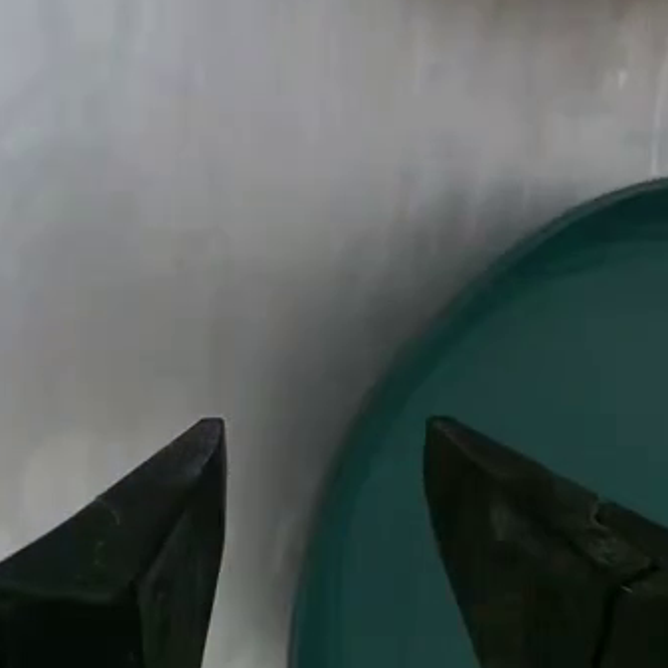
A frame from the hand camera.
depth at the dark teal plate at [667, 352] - 0.19 metres
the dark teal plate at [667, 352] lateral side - Right
